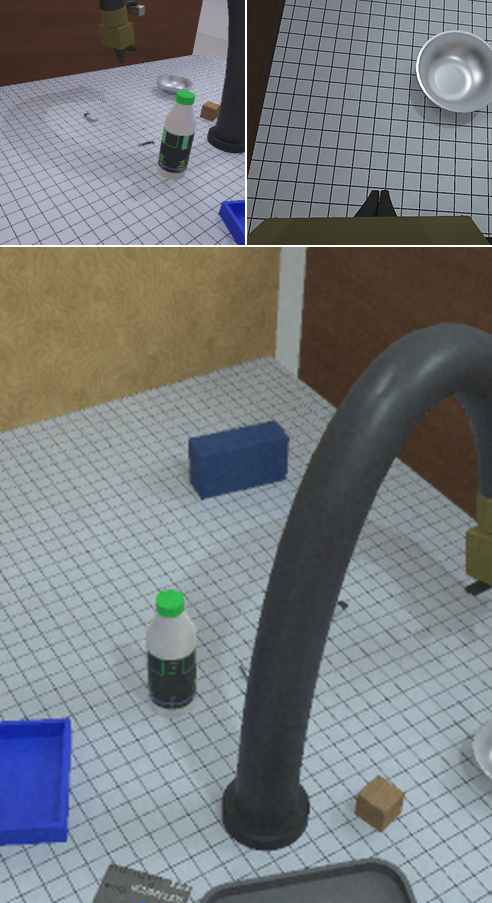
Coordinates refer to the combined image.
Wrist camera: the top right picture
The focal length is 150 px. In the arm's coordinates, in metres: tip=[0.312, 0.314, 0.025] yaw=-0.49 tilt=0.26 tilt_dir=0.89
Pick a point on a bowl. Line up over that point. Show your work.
Bowl: at (458, 71)
Where the gripper would land: (381, 173)
Error right in the picture ≈ 0.112 m
Error up in the picture ≈ 0.140 m
Picture right, in the arm's axes = (cos(yaw), sin(yaw)) = (cos(-0.49), sin(-0.49)) = (0.882, -0.471)
Picture up, in the arm's axes = (-sin(yaw), cos(yaw)) = (0.471, 0.882)
Move = error right × picture right + error up × picture up = 0.112 × (0.882, -0.471) + 0.140 × (0.471, 0.882) = (0.165, 0.071) m
New position = tip + move = (0.312, 0.314) + (0.165, 0.071) = (0.477, 0.385) m
Length of the move = √(0.165² + 0.071²) = 0.180 m
Already lined up (within 0.02 m)? 0.180 ≥ 0.02, so no
